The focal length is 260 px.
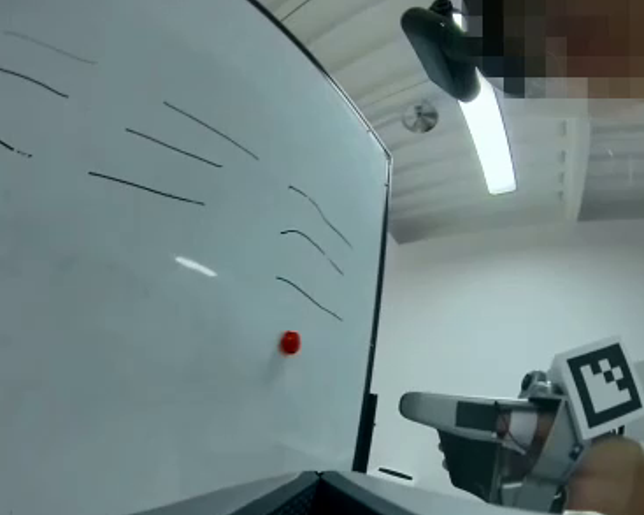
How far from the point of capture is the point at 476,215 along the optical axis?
196.3 cm

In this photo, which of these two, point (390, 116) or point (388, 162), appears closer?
point (388, 162)

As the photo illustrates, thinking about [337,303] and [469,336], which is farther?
[469,336]

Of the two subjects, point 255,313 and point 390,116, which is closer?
point 255,313

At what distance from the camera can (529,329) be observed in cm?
159.5

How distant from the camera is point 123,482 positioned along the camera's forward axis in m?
0.120

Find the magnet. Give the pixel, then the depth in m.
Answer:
[288,343], 0.291 m

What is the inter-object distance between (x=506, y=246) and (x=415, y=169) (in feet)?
3.119

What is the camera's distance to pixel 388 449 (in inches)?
67.76

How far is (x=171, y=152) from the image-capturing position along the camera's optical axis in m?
0.214

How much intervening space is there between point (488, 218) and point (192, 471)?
2.333m

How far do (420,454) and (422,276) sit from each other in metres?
1.443

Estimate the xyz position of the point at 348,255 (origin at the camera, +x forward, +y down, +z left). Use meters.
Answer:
(0.432, -0.003, -0.042)

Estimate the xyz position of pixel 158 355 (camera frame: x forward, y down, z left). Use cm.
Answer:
(17.5, 7.1, 12.9)

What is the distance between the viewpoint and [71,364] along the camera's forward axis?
0.123 m

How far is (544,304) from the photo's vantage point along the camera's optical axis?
160.2 centimetres

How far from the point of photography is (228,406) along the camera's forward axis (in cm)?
21.4

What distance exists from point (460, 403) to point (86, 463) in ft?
0.942
